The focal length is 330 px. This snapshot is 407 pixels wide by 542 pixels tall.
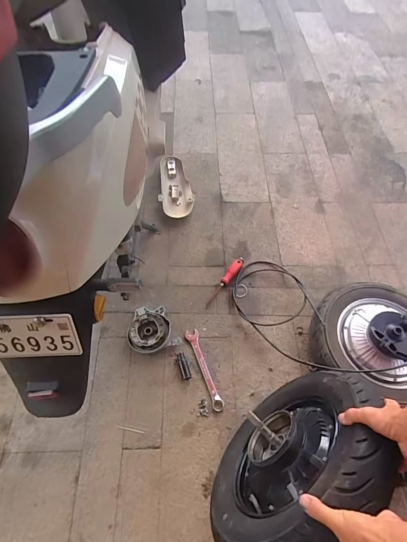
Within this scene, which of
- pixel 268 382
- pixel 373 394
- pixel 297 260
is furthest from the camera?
pixel 297 260

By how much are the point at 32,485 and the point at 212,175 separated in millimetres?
1116

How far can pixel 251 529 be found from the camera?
53.9 cm

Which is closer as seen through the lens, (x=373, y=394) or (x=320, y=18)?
(x=373, y=394)

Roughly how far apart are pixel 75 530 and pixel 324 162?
4.711ft

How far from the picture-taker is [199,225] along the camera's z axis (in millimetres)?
1184

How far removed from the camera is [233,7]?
1.828 m

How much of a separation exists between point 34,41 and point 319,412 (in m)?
1.035

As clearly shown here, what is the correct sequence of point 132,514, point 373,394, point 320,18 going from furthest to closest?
point 320,18 → point 132,514 → point 373,394

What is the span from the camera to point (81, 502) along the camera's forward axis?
2.506 ft

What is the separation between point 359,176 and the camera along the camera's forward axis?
1.324 meters

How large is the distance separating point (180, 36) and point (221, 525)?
1242 mm

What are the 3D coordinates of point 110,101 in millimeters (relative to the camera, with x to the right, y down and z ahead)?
(-123, -222, 429)

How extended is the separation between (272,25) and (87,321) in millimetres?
1960

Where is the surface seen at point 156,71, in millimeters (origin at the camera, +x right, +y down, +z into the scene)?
(-149, -637, 1042)

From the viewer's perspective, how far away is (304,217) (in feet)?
4.013

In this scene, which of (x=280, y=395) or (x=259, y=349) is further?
(x=259, y=349)

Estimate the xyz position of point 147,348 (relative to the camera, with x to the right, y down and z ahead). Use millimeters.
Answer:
(-158, 217, 918)

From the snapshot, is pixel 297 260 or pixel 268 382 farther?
pixel 297 260

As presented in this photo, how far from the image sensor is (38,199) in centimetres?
44.0

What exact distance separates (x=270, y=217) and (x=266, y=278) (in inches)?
9.95

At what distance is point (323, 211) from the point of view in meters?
1.242

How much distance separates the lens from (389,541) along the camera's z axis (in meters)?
0.377
